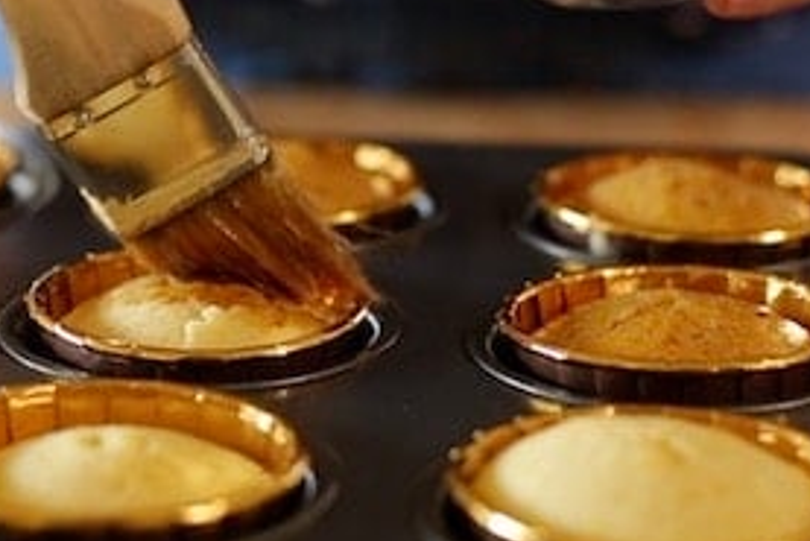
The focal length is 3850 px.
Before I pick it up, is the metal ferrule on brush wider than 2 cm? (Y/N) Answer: Y
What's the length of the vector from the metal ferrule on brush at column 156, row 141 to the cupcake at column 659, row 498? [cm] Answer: 13.0 cm
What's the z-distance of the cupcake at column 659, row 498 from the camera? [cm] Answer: The depth is 65.5 cm.
